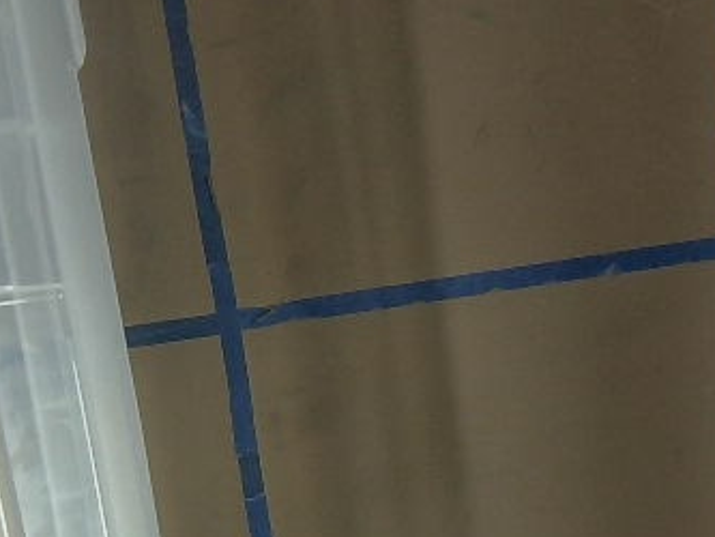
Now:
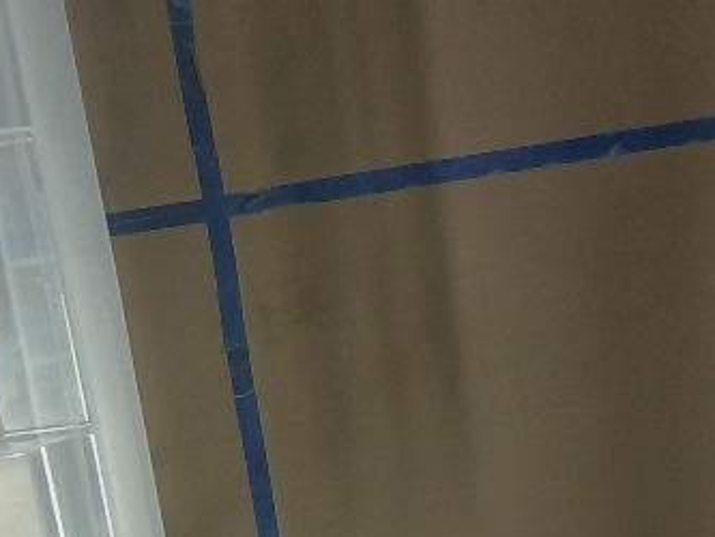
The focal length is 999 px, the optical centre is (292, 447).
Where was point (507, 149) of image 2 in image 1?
[507, 268]
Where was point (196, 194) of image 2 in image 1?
[210, 308]
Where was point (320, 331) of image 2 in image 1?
[329, 438]
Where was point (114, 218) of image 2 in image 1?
[132, 331]
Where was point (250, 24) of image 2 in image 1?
[263, 152]
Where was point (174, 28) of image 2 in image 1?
[193, 156]
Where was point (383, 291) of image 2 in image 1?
[389, 400]
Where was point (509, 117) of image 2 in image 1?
[509, 238]
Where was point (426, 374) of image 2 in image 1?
[430, 479]
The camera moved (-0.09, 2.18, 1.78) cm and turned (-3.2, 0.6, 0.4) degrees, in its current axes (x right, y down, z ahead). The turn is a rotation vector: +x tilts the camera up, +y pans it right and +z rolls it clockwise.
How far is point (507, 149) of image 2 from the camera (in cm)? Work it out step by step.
Same point in image 1: (507, 268)
Lens distortion: small
With the camera's turn undone = (507, 268) rotated by (3.2, -0.6, -0.4) degrees = (497, 209)
Disparity in y = 209 - 149 = 60 px
Pixels from centre = 209 - 447 = -238 px
Depth = (focal length * move down - pixels from centre * move ahead) / disparity = (999 * 2.18 - (-238) * 1.78) / 60 = (2177.82 - (-423.64)) / 60 = 2601.46 / 60 = 43.4 cm
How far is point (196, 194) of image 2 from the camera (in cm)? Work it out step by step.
Same point in image 1: (210, 308)
Lens distortion: small
With the camera's turn undone = (210, 308) rotated by (3.2, -0.6, -0.4) degrees = (197, 251)
Disparity in y = 251 - 194 = 57 px
Pixels from centre = 251 - 447 = -196 px
Depth = (focal length * move down - pixels from centre * move ahead) / disparity = (999 * 2.18 - (-196) * 1.78) / 57 = (2177.82 - (-348.88)) / 57 = 2526.7 / 57 = 44.3 cm
